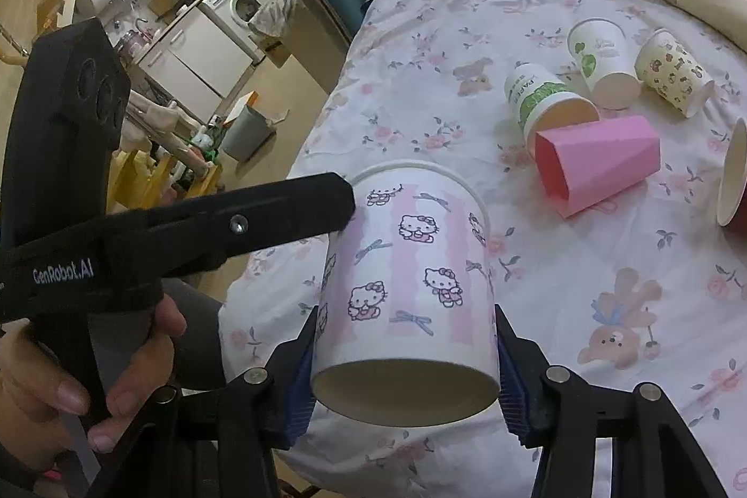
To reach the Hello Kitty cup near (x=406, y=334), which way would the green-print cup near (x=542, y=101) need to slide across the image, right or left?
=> Left
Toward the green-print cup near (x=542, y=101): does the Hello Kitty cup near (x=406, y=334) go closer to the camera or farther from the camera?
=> Farther
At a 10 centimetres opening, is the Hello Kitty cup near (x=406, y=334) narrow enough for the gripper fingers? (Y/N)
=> Y
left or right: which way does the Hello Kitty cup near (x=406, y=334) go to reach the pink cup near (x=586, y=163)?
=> Right
